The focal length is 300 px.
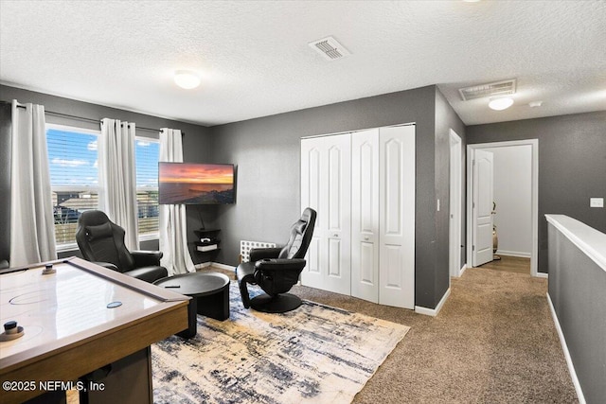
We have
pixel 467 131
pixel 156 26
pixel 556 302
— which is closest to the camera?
pixel 156 26

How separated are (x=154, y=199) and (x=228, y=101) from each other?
2.03 m

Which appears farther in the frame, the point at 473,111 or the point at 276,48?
the point at 473,111

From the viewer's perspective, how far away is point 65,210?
376 centimetres

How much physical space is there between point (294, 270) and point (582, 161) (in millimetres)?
4494

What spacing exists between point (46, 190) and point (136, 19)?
8.28ft

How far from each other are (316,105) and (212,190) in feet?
7.18

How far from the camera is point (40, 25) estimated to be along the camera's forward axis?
2064 millimetres

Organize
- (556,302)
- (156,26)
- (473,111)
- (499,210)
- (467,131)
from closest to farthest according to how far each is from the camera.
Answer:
1. (156,26)
2. (556,302)
3. (473,111)
4. (467,131)
5. (499,210)

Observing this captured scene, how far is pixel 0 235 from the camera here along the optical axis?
3.18 metres

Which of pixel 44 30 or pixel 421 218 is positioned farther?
pixel 421 218

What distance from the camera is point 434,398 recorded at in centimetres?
194

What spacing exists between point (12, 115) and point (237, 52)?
8.61 feet

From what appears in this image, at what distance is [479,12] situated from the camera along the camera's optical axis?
75.6 inches

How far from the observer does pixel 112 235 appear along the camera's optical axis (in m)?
3.63

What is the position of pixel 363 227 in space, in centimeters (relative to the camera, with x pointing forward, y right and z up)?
(371, 75, -32)

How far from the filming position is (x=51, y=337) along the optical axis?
3.86ft

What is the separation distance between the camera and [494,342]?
2646 mm

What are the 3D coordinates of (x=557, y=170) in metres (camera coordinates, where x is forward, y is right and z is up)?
(4.50, 3.83, 0.47)

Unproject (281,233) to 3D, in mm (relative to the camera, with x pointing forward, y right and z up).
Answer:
(4625, -330, -484)

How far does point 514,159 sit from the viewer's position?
629cm

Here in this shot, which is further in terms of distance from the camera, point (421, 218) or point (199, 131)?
point (199, 131)

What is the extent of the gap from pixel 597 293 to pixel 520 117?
3952 mm
